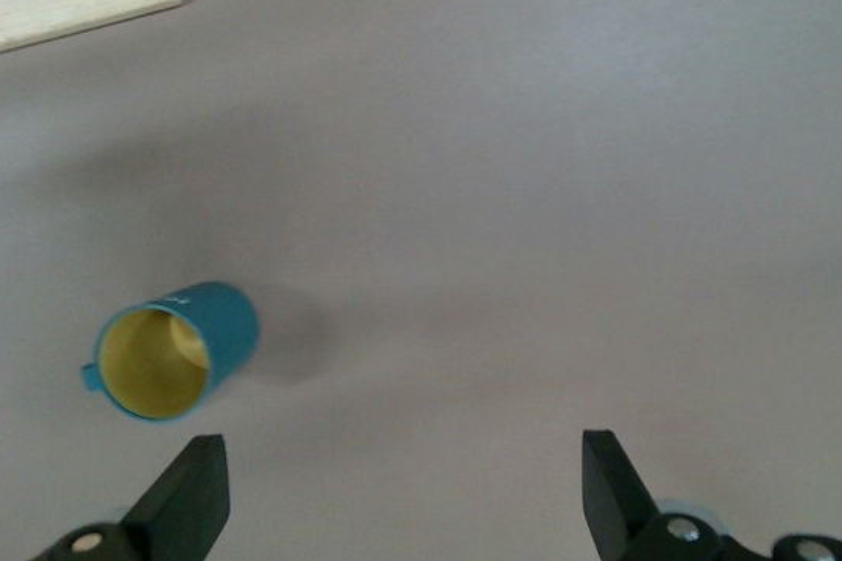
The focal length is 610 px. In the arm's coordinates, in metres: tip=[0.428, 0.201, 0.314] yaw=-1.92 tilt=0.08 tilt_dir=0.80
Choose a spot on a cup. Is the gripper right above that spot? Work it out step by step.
Cup: pixel (176, 349)
Where the gripper would land: (455, 264)
Offset right in the picture ≈ -0.220 m
Offset up in the picture ≈ -0.064 m
Picture right, in the arm's axes = (cos(yaw), sin(yaw)) = (cos(-1.92), sin(-1.92)) = (-0.342, -0.940)
Picture up, in the arm's axes = (-sin(yaw), cos(yaw)) = (0.940, -0.342)
Move = offset right * picture right + offset up * picture up = -0.220 * (-0.342, -0.940) + (-0.064) * (0.940, -0.342) = (0.015, 0.229) m
Target = tip + move = (0.428, 0.201) + (0.015, 0.229) = (0.443, 0.430) m
Distance to move = sqrt(0.015^2 + 0.229^2) = 0.229 m
Lined up (within 0.02 m)? 0.229 >= 0.02, so no
